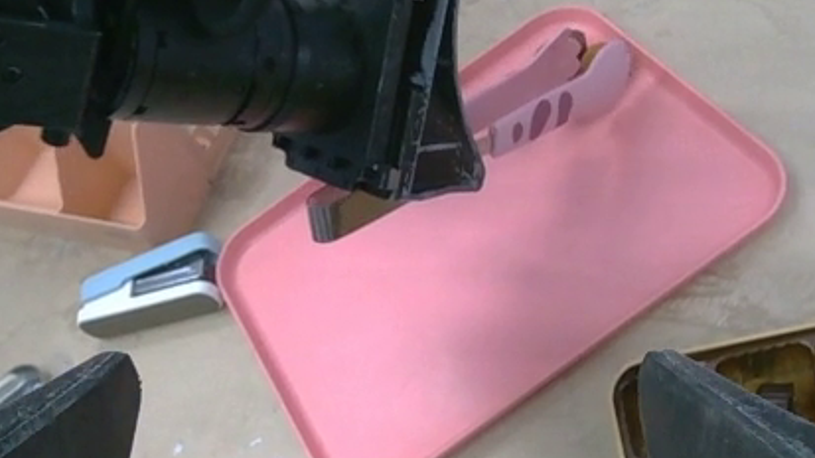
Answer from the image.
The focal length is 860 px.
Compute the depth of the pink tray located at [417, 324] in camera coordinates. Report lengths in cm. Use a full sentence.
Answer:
The camera sees the pink tray located at [417, 324] at a depth of 50.9 centimeters.
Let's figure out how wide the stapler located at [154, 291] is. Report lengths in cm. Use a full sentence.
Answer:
From the image, the width of the stapler located at [154, 291] is estimated at 4.9 centimeters.
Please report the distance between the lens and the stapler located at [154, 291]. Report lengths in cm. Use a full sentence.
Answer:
In camera coordinates, the stapler located at [154, 291] has a depth of 56.5 centimeters.
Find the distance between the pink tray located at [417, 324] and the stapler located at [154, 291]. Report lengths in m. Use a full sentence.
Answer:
distance from the pink tray located at [417, 324] to the stapler located at [154, 291] is roughly 0.181 meters
